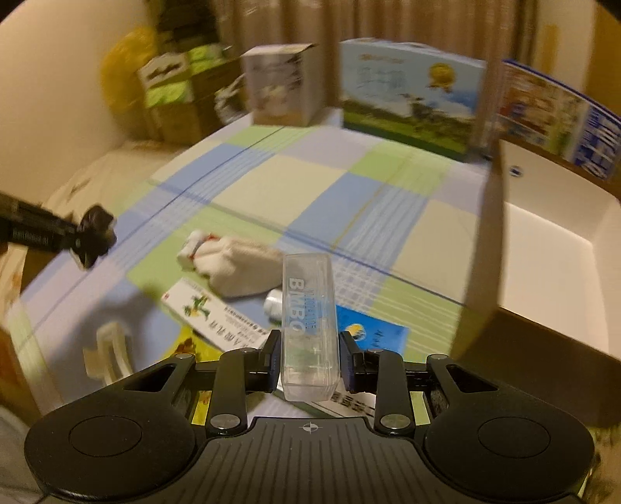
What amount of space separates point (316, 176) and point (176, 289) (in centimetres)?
28.5

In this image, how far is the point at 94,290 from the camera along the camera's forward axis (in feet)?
1.047

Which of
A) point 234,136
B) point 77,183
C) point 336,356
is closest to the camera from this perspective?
point 336,356

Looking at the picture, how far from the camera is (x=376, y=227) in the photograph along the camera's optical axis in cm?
37.3

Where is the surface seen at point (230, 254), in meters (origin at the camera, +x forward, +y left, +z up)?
(0.271, 0.076, 0.014)

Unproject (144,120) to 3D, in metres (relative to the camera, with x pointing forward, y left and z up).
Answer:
(1.224, 0.879, 0.794)

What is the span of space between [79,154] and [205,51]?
0.926 m

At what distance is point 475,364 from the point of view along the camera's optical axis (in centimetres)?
19.5

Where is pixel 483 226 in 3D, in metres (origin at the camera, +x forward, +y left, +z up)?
(0.311, -0.214, 0.053)

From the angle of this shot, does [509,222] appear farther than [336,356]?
Yes

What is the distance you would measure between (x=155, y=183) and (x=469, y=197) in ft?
1.847

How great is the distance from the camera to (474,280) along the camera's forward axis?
0.264m

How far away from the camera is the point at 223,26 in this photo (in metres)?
1.375

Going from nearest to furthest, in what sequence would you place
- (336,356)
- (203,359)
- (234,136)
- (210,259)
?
(336,356) → (203,359) → (210,259) → (234,136)

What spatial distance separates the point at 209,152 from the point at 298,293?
0.519 m

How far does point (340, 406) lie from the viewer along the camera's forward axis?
19.9cm

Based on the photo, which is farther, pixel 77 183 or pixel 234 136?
pixel 77 183

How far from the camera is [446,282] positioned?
12.16 inches

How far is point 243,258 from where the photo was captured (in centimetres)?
27.0

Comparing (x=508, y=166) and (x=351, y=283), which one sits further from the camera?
(x=508, y=166)

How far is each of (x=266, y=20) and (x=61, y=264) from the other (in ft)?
5.540

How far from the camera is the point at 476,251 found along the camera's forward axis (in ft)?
1.049
